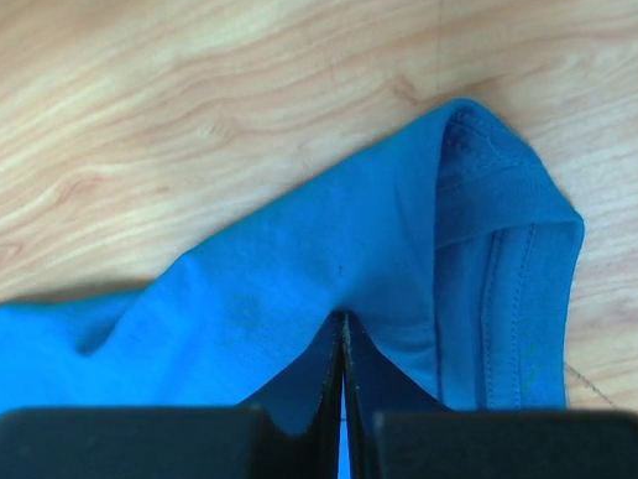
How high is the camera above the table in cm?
Around 12.8 centimetres.
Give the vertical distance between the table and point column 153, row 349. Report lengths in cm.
Around 0.0 centimetres.
